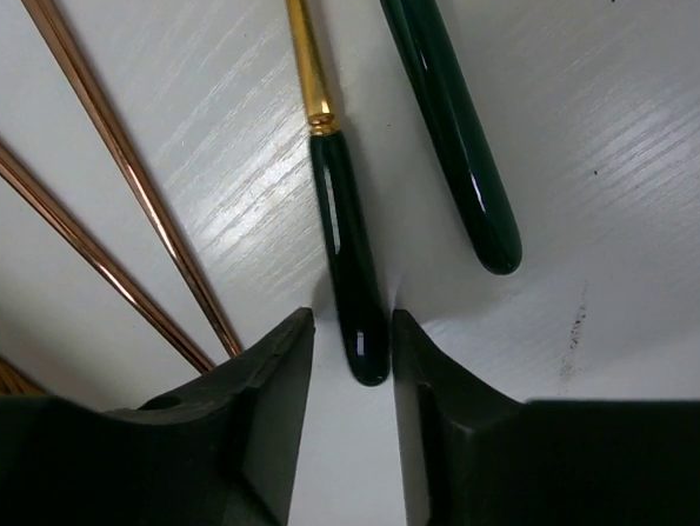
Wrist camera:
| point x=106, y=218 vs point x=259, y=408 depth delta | 7.0 cm. |
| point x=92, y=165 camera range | 14.5 cm. |
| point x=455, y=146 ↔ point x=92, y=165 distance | 11.1 cm. |
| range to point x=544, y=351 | 14.4 cm. |
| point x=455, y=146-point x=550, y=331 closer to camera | Point x=455, y=146. |
